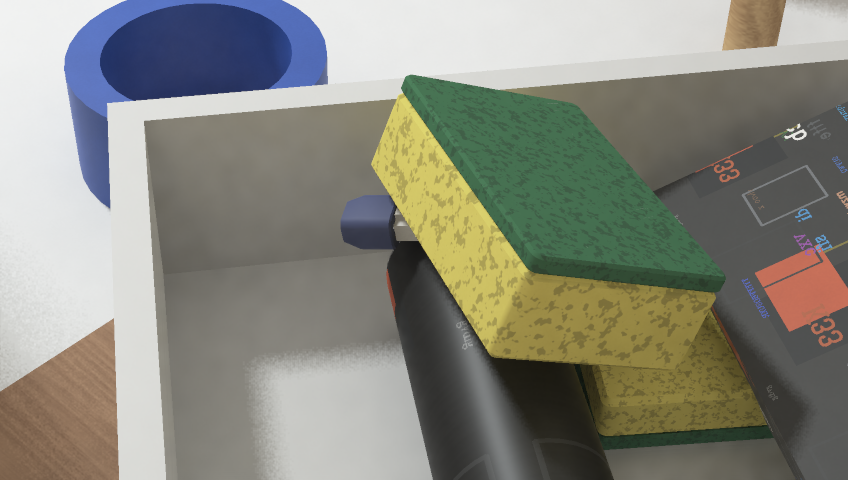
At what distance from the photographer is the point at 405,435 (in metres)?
0.51

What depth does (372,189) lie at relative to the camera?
555mm

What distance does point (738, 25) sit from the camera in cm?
66.9

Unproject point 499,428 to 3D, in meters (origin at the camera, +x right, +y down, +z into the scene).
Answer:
(0.022, 0.056, 0.441)

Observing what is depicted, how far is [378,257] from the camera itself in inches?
22.60

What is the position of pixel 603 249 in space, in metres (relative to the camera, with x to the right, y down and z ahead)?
(0.052, 0.003, 0.432)

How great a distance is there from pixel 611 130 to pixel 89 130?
0.656ft

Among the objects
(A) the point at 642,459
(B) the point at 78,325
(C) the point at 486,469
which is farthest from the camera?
(B) the point at 78,325

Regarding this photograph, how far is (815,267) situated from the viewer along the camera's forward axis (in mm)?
490

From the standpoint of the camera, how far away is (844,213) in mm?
502

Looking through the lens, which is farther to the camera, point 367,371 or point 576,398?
point 367,371

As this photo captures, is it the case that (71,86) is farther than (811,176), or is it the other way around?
(71,86)

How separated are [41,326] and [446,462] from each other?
0.591ft

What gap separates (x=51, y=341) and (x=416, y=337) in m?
0.14

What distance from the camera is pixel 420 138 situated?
0.48 meters

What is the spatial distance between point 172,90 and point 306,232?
0.406 feet

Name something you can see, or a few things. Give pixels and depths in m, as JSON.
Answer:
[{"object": "plug", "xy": [374, 223], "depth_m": 0.501}]

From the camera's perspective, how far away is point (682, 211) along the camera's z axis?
0.54 m
